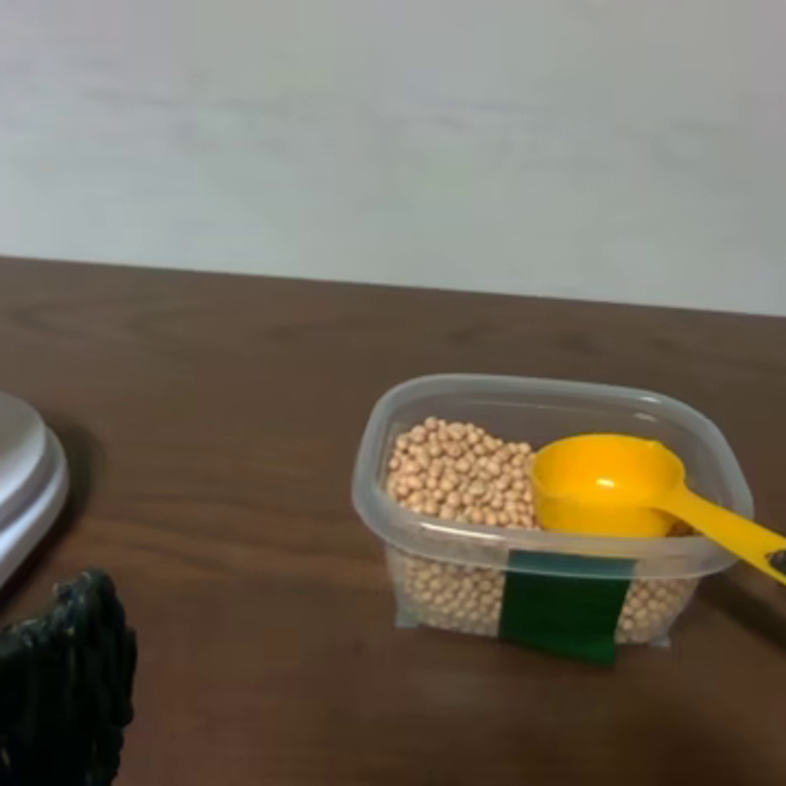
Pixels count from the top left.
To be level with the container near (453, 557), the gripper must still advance 5.4 in.
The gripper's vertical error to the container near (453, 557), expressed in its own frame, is 3.6 in down.
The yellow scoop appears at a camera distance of 11.7 in.
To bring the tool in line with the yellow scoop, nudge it right.
